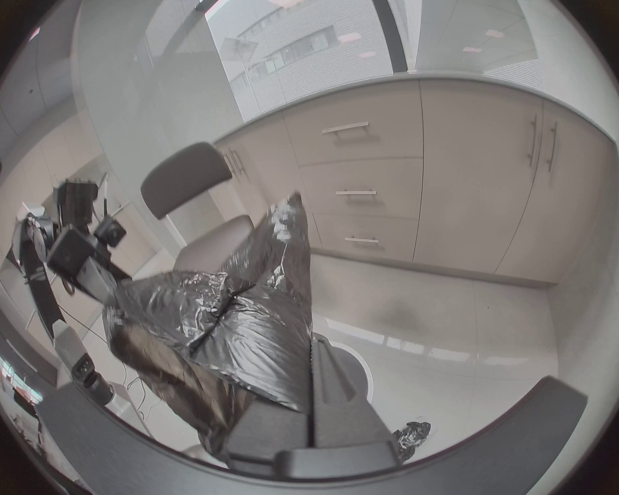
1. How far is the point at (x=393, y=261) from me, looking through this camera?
The depth is 813 millimetres.
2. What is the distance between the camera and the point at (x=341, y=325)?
Roughly 694 millimetres.
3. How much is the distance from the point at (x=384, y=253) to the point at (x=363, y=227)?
~162 millimetres
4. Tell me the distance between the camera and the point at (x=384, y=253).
Estimated at 746 millimetres.
